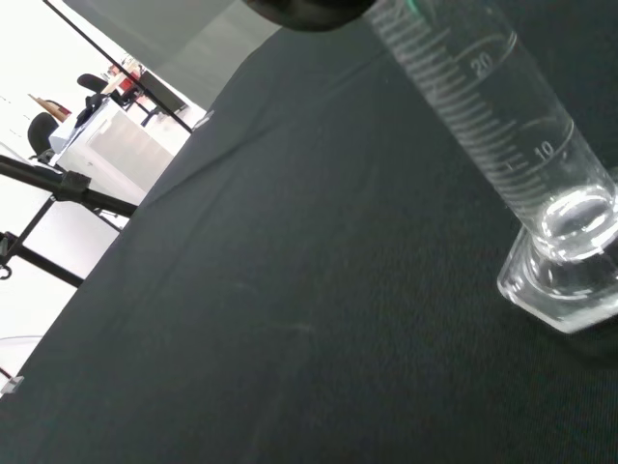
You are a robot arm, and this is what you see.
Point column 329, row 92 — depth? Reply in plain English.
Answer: I'd estimate 50.1 cm.
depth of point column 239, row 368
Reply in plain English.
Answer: Maybe 30.1 cm.
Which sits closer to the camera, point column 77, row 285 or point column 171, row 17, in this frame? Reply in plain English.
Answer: Pretty sure it's point column 77, row 285.
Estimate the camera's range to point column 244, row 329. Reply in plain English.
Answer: Approximately 32.6 cm.
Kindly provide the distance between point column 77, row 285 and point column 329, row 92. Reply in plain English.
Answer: Close to 76.6 cm.
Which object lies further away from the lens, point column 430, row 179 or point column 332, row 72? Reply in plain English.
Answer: Point column 332, row 72, by depth.
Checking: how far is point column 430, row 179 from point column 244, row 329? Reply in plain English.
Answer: The distance is about 12.9 cm.
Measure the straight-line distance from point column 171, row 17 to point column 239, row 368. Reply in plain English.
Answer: 142.2 cm
